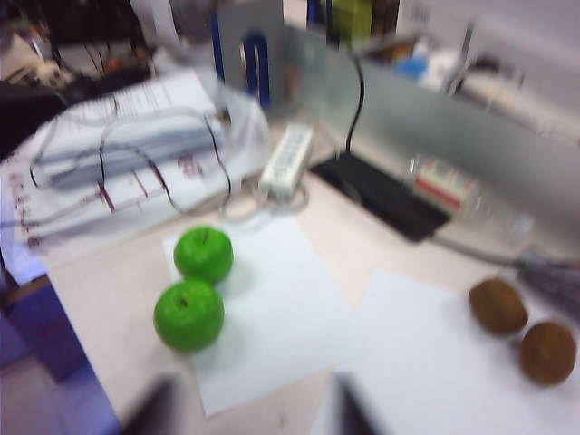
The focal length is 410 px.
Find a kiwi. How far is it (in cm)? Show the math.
Position in the image: (498, 308)
Edge pixels: (479, 320), (518, 294)
Span in the image = sqrt((518 - 479)**2 + (320 - 294)**2) = 47 px
Actual span ~ 5.6 cm
Depth = focal length * actual span / span in the image = 410 * 5.6 / 47 = 48.9 cm
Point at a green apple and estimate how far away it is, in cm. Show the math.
Position in the image: (188, 316)
Edge pixels: (157, 331), (221, 299)
Span in the image = sqrt((221 - 157)**2 + (331 - 299)**2) = 72 px
Actual span ~ 7.9 cm
Depth = focal length * actual span / span in the image = 410 * 7.9 / 72 = 45.0 cm
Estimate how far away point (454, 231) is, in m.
0.656
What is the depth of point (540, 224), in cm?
62.1
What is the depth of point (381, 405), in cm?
45.0
